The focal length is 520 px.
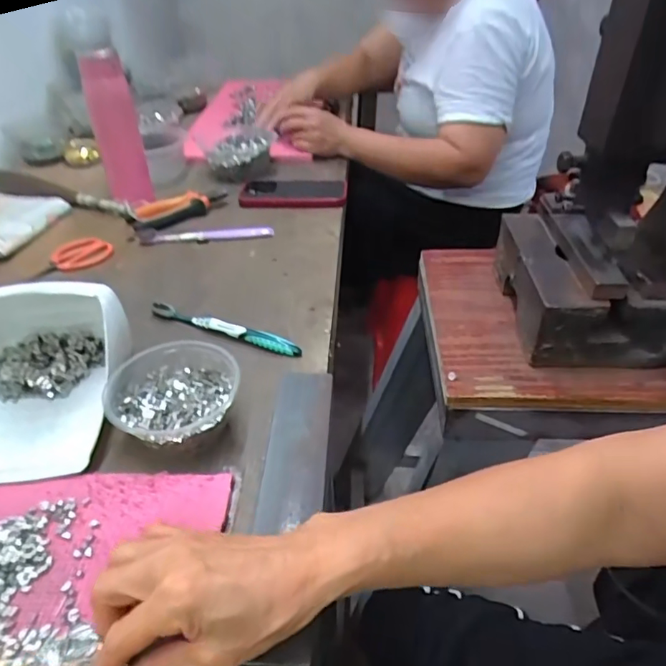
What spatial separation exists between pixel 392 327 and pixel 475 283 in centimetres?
67.3

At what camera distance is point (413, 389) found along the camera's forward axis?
0.914 metres

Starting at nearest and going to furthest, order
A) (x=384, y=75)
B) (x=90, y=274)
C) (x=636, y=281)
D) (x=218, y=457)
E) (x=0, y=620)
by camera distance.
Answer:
(x=0, y=620) < (x=218, y=457) < (x=636, y=281) < (x=90, y=274) < (x=384, y=75)

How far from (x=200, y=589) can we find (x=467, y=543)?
6.23 inches

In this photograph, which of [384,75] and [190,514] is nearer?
[190,514]

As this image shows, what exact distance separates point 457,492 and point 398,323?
0.984 meters

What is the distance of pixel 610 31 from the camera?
1.621 ft

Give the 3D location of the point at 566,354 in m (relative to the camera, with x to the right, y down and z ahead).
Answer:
(0.245, 0.022, 0.543)

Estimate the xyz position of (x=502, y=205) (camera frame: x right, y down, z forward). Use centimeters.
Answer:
(36.8, -27.7, 112.7)

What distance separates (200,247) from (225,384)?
325 millimetres

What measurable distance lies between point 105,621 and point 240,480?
0.470 feet

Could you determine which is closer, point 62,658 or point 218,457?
point 62,658

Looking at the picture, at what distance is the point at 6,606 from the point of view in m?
0.325

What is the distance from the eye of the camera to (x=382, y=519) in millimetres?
312

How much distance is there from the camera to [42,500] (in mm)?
386

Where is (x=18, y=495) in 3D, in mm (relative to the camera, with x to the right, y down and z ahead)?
(-237, 123, 392)

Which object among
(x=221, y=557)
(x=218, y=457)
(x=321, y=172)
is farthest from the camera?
(x=321, y=172)

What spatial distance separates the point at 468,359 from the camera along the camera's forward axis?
56.7cm

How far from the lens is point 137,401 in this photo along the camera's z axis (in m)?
0.437

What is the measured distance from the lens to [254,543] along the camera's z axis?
296 mm

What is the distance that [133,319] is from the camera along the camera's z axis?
0.586 metres

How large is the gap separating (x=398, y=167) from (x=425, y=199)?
0.195 metres

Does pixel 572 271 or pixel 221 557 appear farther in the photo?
pixel 572 271
